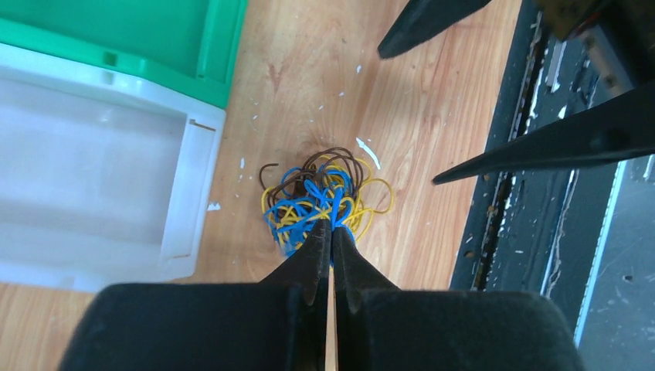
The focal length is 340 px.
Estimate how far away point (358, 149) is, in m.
0.29
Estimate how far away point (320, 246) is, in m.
0.11
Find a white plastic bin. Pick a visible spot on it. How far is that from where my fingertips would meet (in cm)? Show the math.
Where the fingertips would meet: at (331, 230), depth ~ 14.9 cm
White plastic bin: at (110, 141), depth ~ 24.6 cm
Forward = object depth - fingertip depth = 24.6 - 14.9 = 9.7 cm
Right of the fingertips ~ -16.6 cm
Down from the fingertips ~ -5.4 cm
Straight-line distance = sqrt(forward**2 + right**2 + down**2) = sqrt(9.7**2 + (-16.6)**2 + (-5.4)**2) = 20.0 cm
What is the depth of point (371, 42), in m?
0.28
